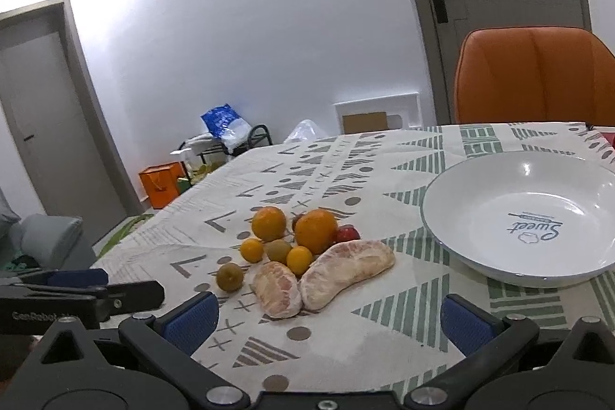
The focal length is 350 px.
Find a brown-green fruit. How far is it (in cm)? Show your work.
Position in the image: (230, 275)
Edge pixels: (224, 291), (235, 264)
Span in the image = sqrt((235 - 224)**2 + (291 - 264)**2) = 29 px
True span ~ 2.8 cm
Distance = focal length * true span / span in the image = 350 * 2.8 / 29 = 33.8 cm
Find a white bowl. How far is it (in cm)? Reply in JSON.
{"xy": [526, 218], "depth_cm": 29.6}
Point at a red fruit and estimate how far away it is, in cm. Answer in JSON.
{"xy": [347, 233], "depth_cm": 32.9}
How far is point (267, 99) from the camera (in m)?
2.022
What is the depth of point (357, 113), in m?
1.838
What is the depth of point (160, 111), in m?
2.337
